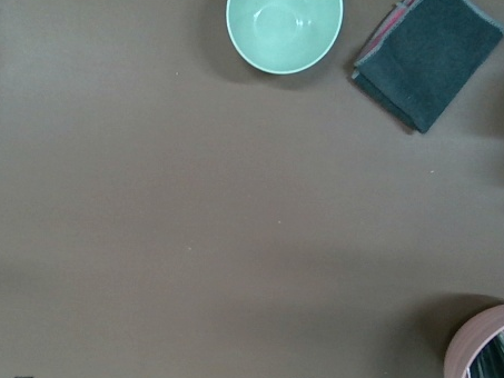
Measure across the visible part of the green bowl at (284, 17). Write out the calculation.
True size ≈ 12.0 cm
Edge pixels: (226, 20), (342, 20)
Apparent size = 342 - 226 = 116 px
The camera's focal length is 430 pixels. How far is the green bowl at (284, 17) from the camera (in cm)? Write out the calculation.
Depth = focal length · true size / apparent size = 430 · 12.0 / 116 = 44.5 cm
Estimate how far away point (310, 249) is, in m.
0.55
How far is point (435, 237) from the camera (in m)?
0.55
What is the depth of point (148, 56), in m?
0.50
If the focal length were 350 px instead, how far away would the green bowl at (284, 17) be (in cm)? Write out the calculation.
Depth = focal length · true size / apparent size = 350 · 12.0 / 116 = 36.2 cm
